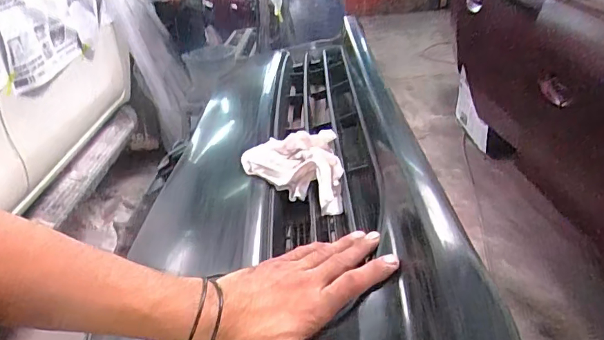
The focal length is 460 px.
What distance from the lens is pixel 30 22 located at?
1305mm

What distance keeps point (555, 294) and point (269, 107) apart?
1127 millimetres

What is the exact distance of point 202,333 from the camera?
36.0 cm

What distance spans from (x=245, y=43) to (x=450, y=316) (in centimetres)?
245.0

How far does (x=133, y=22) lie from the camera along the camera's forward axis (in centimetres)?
201.3

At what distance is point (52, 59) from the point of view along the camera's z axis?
1460 mm

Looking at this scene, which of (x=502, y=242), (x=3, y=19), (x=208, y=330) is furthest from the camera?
(x=502, y=242)

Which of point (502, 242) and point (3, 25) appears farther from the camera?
point (502, 242)

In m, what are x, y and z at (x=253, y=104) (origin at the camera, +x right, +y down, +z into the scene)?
(-0.114, -0.154, 1.072)

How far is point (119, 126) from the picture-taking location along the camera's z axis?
2045 mm

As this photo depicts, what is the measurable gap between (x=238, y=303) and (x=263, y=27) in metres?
2.401

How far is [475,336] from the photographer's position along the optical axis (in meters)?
0.342

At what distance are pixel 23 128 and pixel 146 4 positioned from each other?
836mm

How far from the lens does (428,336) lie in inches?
14.27

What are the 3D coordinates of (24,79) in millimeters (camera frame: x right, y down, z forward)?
(-826, -270, 1369)

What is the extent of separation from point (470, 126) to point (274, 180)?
1.630 metres

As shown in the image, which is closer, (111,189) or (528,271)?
(528,271)

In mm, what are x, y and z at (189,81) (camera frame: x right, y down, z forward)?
(-555, -436, 2259)

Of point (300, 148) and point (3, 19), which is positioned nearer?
point (300, 148)

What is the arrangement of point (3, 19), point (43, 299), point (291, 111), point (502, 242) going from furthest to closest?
point (502, 242)
point (3, 19)
point (291, 111)
point (43, 299)

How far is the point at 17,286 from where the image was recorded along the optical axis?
0.307m

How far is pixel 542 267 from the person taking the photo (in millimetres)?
1545

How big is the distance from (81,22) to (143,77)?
60.2 centimetres
